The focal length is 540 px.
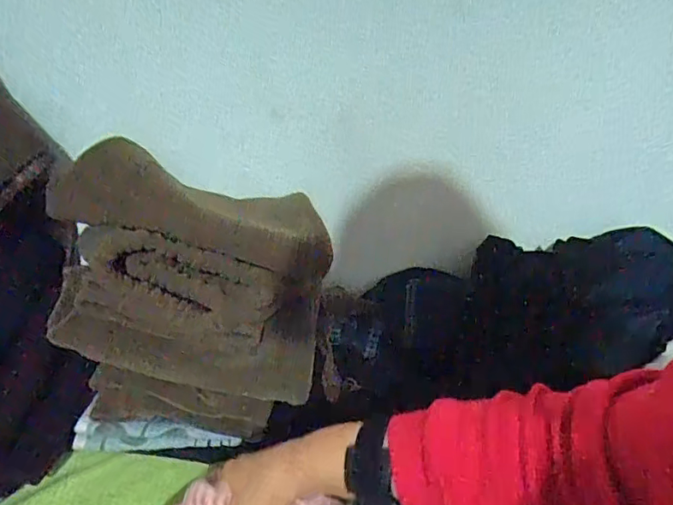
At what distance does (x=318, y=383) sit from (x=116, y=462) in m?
0.24

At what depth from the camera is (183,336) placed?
1.745ft

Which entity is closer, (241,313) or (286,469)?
(286,469)

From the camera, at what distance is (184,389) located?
55.4 centimetres

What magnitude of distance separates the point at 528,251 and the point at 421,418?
1.485 feet

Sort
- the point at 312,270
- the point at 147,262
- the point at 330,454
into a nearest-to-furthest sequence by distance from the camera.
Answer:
the point at 330,454, the point at 147,262, the point at 312,270

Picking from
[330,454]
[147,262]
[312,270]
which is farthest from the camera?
[312,270]

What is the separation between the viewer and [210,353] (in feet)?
1.77

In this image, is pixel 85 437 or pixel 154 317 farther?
pixel 85 437

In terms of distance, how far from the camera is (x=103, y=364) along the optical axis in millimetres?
548

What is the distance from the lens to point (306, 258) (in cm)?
56.1

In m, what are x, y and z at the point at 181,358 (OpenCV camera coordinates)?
(-0.154, 0.105, 0.539)

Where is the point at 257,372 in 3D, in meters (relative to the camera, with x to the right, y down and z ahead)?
(-0.081, 0.122, 0.553)

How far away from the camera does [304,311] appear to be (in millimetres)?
553

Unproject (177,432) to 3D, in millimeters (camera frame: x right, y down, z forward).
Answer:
(-175, 198, 599)

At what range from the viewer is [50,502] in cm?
55.1

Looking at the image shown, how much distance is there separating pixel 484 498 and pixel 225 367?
0.941ft

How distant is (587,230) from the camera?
2.421ft

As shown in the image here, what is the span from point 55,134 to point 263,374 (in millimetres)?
386

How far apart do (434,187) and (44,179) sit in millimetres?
465

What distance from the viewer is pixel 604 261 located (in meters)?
0.78

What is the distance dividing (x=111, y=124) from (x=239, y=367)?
1.076 feet

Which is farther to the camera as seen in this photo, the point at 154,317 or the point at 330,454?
the point at 154,317
